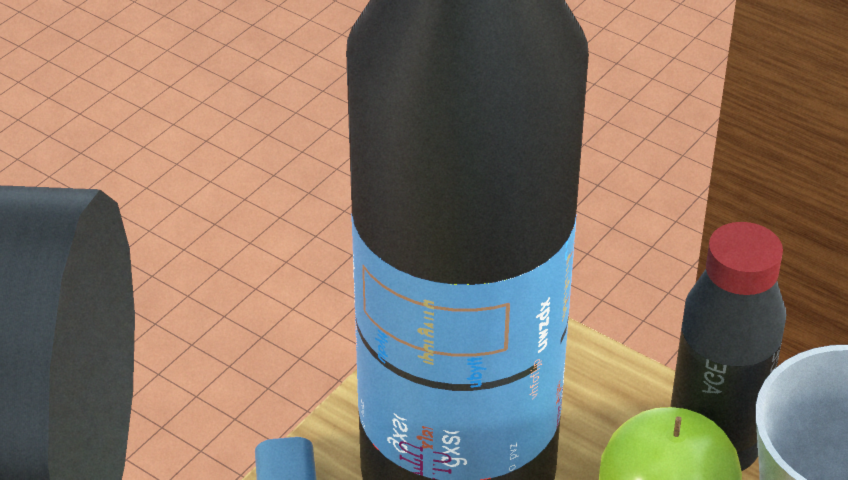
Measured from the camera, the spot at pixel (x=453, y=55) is sixty-three centimetres away.
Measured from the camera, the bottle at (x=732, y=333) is seventy-six centimetres away.
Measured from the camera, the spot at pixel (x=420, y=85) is sixty-three centimetres away.
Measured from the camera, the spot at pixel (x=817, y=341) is one hundred twenty-four centimetres away.
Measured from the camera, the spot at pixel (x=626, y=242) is two hundred twenty-nine centimetres away.
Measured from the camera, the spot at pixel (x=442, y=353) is seventy-one centimetres away.
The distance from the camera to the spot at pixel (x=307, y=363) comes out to two hundred fourteen centimetres.
